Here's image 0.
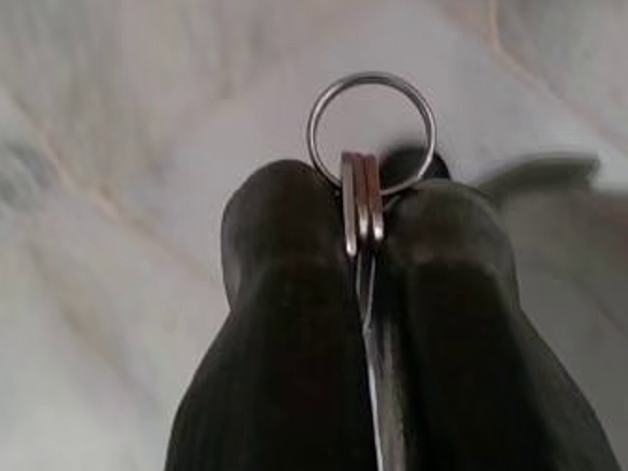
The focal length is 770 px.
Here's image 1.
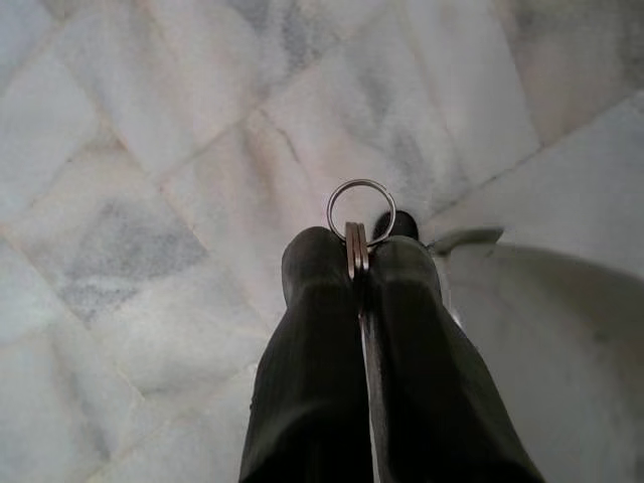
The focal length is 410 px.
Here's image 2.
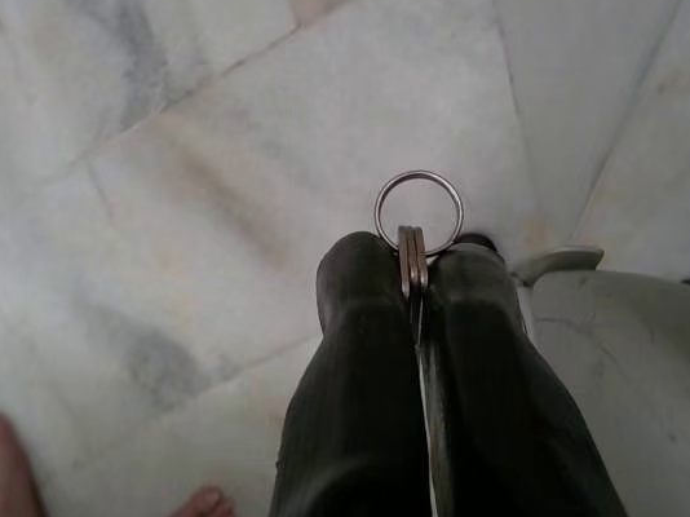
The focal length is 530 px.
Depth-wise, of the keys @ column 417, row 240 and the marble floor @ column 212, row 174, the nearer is the keys.
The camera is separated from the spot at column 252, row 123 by 62.4 centimeters.
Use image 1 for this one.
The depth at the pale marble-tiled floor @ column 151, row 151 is 62.5 centimeters.
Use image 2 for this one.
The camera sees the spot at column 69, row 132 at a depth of 65.6 centimeters.
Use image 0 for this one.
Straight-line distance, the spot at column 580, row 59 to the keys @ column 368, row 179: 56.9 centimeters.
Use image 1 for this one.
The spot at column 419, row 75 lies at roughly 59.4 centimeters from the camera.
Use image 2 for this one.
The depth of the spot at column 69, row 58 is 64.0 centimeters.
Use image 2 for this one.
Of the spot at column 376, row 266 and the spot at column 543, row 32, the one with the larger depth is the spot at column 543, row 32.
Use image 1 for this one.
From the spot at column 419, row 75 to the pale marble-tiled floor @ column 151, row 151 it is 41.7 centimeters.
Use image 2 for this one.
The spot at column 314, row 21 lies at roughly 59.6 centimeters from the camera.
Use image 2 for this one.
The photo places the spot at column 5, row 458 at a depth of 72.5 centimeters.
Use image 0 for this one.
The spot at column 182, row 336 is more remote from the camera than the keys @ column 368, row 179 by 54.9 centimeters.
